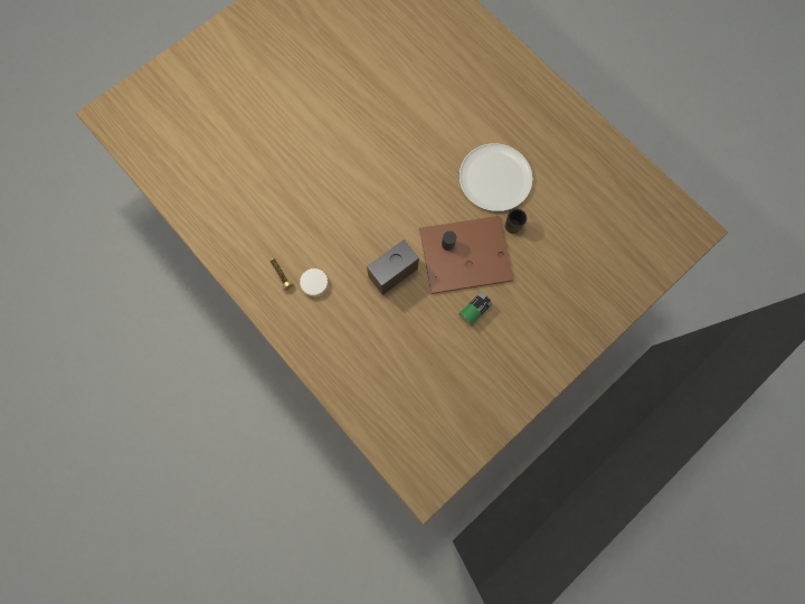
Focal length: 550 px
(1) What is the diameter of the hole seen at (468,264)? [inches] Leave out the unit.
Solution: 0.7
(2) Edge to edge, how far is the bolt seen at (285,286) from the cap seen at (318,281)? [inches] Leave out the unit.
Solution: 0.6
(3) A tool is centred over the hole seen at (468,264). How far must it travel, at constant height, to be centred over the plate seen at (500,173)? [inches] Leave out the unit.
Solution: 7.9
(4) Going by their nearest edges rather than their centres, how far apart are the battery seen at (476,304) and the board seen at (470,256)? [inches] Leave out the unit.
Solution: 0.7
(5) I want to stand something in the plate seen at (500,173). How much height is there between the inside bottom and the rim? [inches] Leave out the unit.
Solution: 0.3
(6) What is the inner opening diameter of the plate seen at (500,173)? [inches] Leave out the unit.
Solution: 5.9
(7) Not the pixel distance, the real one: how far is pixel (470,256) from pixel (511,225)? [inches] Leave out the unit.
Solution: 4.0
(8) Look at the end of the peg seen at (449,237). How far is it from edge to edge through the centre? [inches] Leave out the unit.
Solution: 1.1
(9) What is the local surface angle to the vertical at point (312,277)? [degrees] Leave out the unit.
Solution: 90
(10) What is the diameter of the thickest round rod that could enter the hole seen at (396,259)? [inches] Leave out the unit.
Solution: 0.9
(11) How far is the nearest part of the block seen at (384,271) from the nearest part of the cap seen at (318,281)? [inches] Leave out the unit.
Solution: 3.2
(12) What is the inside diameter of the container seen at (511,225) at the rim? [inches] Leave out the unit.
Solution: 1.3
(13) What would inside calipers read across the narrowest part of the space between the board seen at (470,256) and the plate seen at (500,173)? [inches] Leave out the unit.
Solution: 0.4
